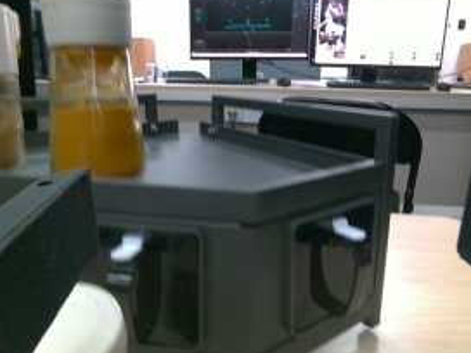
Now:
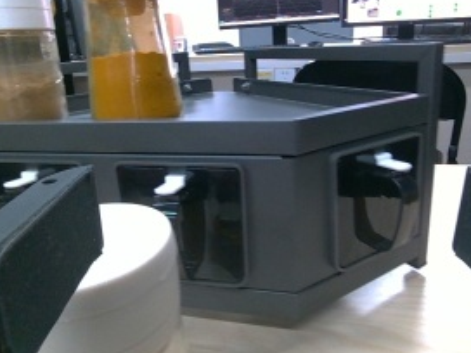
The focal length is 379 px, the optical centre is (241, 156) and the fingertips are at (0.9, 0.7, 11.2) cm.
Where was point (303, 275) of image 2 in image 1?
[258, 341]
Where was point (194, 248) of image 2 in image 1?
[149, 310]
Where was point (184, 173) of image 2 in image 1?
[142, 235]
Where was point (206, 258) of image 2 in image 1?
[161, 321]
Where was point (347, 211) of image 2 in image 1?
[303, 273]
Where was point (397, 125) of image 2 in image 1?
[354, 192]
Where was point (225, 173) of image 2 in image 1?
[185, 236]
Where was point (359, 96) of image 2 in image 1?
[320, 155]
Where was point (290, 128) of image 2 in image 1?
[250, 199]
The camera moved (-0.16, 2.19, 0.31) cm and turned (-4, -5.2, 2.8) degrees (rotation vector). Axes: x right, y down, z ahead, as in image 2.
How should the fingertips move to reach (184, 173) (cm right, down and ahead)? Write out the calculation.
Match in image 1: (142, 235)
Lens distortion: small
With the camera's turn undone = (142, 235) rotated by (4, 5.2, -2.8) degrees = (182, 210)
Parallax in y = 210 - 173 = 37 px
Pixels from centre = 210 - 156 = 54 px
Depth = (focal length * move down - pixels from centre * move ahead) / parallax = (379 * 2.19 - 54 * 0.31) / 37 = (830.01 - 16.74) / 37 = 813.27 / 37 = 22.0 cm
Right of the camera = (x - centre x) * depth / focal length = (184 - 241) * 22.0 / 379 = -3.3 cm
Down from the camera = (y - centre y) * depth / focal length = (173 - 156) * 22.0 / 379 = 1.0 cm
Offset = (right, down, depth) - fingertips = (-3.3, 1.0, 22.0) - (0.9, 0.7, 11.2) = (-4.2, 0.3, 10.8) cm
Between the fingers? no
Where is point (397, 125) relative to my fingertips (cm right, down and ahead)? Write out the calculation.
Match in image 1: (354, 192)
Lens distortion: small
With the camera's turn undone = (354, 192) rotated by (4, 5.2, -2.8) degrees = (393, 160)
Parallax in y = 160 - 125 = 35 px
Pixels from centre = 160 - 156 = 4 px
Depth = (focal length * move down - pixels from centre * move ahead) / parallax = (379 * 2.19 - 4 * 0.31) / 35 = (830.01 - 1.24) / 35 = 828.77 / 35 = 23.7 cm
Right of the camera = (x - centre x) * depth / focal length = (397 - 241) * 23.7 / 379 = 9.8 cm
Down from the camera = (y - centre y) * depth / focal length = (125 - 156) * 23.7 / 379 = -1.9 cm
Offset = (right, down, depth) - fingertips = (9.8, -1.9, 23.7) - (0.9, 0.7, 11.2) = (8.9, -2.6, 12.5) cm
Between the fingers? no
